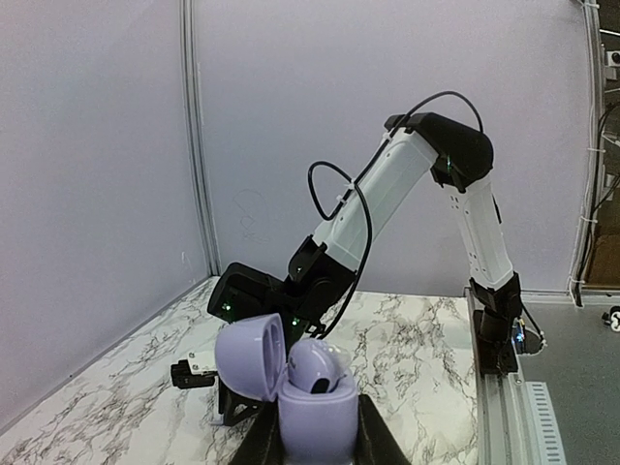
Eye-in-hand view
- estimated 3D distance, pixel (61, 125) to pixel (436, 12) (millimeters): 819
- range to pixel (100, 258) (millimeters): 605
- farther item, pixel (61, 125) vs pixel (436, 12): pixel (436, 12)
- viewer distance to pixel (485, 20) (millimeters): 534
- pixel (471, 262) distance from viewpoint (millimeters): 481
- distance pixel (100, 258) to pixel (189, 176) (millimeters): 368
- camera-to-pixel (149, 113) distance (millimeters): 708
